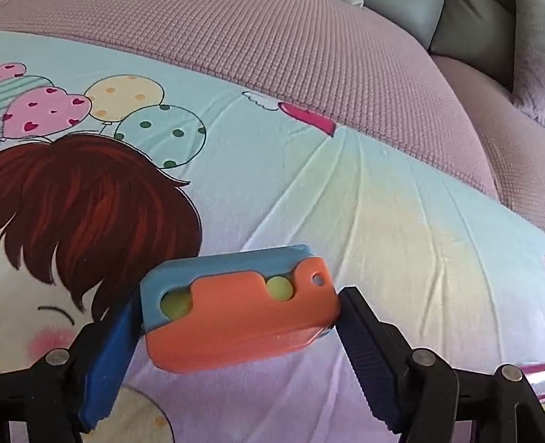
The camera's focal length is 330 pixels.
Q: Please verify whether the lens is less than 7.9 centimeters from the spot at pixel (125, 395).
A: no
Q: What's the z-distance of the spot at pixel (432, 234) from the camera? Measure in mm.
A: Around 226 millimeters.
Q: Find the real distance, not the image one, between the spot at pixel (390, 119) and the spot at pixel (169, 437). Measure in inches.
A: About 13.1 inches, straight-line.
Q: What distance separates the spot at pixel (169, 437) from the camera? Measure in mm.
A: Looks like 113 millimeters.
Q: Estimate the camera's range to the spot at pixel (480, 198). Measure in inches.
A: It's about 11.4 inches away.
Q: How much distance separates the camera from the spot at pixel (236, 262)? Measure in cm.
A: Roughly 11.6 centimeters from the viewpoint.
